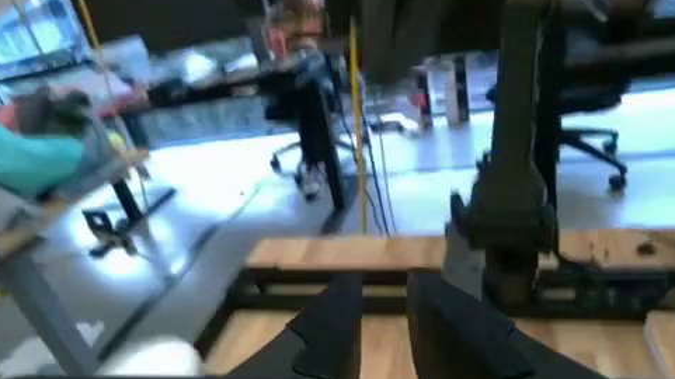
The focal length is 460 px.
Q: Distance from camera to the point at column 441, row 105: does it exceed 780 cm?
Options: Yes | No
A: No
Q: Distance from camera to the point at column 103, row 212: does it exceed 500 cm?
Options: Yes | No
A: No
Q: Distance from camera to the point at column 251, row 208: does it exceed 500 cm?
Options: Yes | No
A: No
